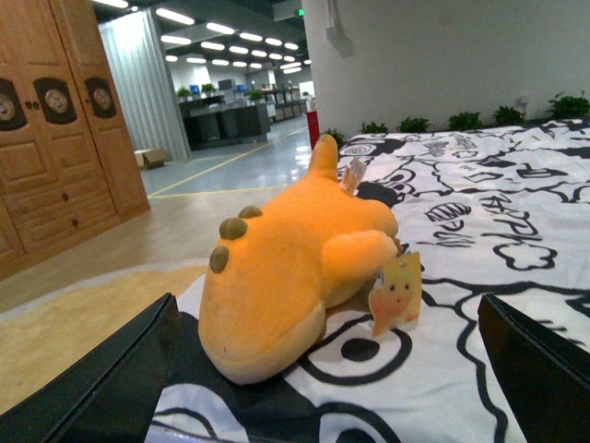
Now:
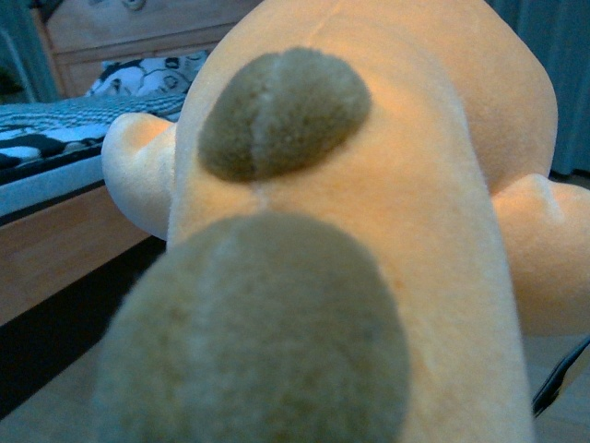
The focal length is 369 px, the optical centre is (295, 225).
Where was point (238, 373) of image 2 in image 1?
out of view
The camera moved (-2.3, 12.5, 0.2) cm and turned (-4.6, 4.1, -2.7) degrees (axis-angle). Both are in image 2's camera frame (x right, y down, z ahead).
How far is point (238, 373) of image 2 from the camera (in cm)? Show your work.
Same point in image 1: out of view, so can't triangulate
Estimated depth ~ 6.1 cm
